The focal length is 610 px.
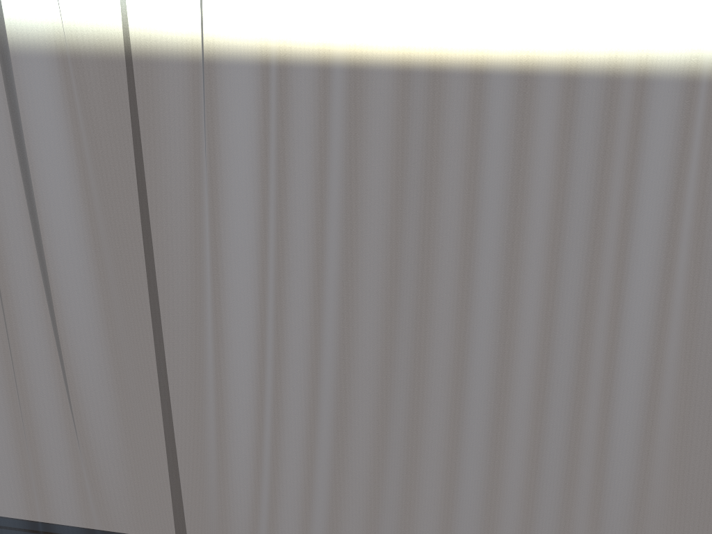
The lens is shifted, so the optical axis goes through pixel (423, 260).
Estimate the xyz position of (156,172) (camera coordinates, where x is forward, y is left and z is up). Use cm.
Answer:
(108, 47, 16)

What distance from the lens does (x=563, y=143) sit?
1016 mm

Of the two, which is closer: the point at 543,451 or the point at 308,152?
the point at 308,152

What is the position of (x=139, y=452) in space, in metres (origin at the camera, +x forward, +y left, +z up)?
(1.28, 0.59, -0.40)

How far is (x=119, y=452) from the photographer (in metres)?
1.28

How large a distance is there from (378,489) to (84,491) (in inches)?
26.1

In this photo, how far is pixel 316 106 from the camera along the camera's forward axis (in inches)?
41.4

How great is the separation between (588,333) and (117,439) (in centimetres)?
97

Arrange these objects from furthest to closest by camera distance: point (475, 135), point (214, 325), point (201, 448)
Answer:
point (201, 448), point (214, 325), point (475, 135)

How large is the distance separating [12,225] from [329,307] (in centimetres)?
62

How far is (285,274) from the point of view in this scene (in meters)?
1.09

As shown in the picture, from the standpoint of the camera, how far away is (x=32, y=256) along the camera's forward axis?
1.19 metres

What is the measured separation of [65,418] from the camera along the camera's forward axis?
4.24 ft

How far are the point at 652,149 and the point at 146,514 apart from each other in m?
1.25

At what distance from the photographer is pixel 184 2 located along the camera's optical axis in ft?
3.37

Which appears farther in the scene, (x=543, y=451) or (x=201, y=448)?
(x=201, y=448)

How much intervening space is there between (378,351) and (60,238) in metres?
0.62

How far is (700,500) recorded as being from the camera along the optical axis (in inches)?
44.7

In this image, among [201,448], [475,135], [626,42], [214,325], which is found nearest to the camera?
[626,42]

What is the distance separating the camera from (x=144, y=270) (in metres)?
1.14

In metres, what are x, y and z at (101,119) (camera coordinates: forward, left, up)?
(1.07, 0.56, 0.25)

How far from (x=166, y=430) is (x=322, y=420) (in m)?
0.33

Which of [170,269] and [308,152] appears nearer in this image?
[308,152]
